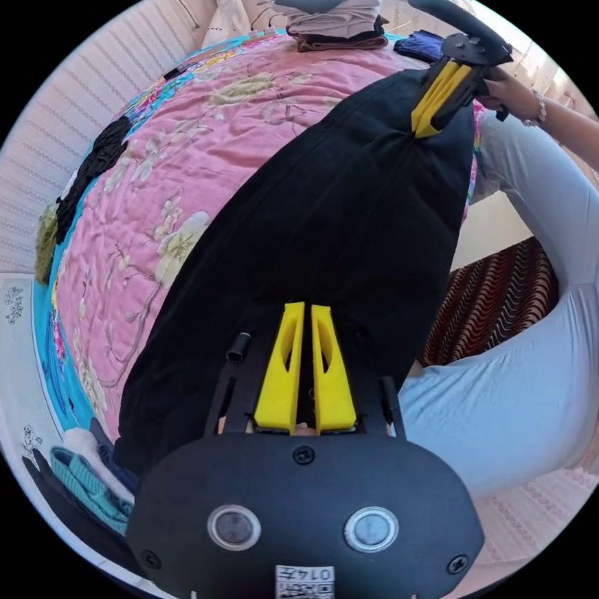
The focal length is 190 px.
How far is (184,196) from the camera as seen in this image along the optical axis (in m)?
0.242

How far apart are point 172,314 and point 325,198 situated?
0.708 feet

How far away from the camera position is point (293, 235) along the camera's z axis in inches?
7.37

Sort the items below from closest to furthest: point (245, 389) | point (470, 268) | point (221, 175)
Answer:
point (245, 389) < point (221, 175) < point (470, 268)

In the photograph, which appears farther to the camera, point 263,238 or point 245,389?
point 263,238

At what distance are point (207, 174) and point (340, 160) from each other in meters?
0.196

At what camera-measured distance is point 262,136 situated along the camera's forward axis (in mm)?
238

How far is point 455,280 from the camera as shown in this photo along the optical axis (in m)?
0.565

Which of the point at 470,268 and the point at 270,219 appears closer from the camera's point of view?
the point at 270,219

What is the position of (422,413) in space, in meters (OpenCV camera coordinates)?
(0.142, 0.133, 0.172)

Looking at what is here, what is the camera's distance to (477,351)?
0.304 m

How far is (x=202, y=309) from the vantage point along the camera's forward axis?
19.2 centimetres

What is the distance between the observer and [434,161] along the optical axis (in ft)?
0.627

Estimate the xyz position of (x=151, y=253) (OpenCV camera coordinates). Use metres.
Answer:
(-0.219, -0.068, 0.235)

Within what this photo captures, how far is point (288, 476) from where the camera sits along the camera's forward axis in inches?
1.54

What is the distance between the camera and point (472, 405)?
13.9 centimetres

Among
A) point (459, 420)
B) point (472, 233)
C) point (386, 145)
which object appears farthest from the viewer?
point (472, 233)

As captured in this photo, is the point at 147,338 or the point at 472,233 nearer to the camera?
the point at 147,338

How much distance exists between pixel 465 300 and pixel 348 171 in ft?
1.721

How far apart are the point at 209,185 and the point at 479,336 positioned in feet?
1.974

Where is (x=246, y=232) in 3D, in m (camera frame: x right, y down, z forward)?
(-0.057, -0.071, 0.196)

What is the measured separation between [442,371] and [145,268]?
447mm

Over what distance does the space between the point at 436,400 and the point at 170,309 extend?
0.334 metres
